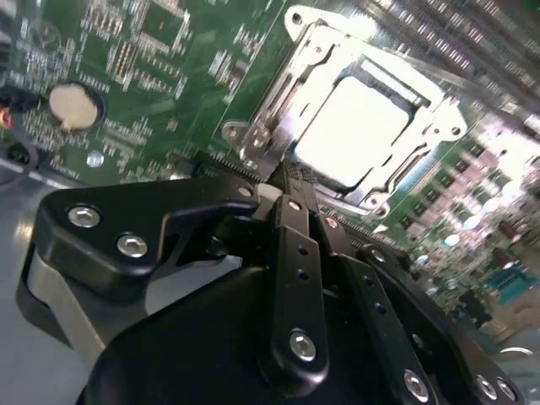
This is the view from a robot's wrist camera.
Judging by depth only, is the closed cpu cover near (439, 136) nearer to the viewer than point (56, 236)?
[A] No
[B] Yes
A

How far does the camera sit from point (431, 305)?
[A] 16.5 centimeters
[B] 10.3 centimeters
B

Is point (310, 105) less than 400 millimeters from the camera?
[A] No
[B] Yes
B

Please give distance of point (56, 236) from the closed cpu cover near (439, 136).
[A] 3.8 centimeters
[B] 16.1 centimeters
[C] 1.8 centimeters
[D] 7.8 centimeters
B

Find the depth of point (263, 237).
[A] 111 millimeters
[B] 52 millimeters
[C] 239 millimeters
A

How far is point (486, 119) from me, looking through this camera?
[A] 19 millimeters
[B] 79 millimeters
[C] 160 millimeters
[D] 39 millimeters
C

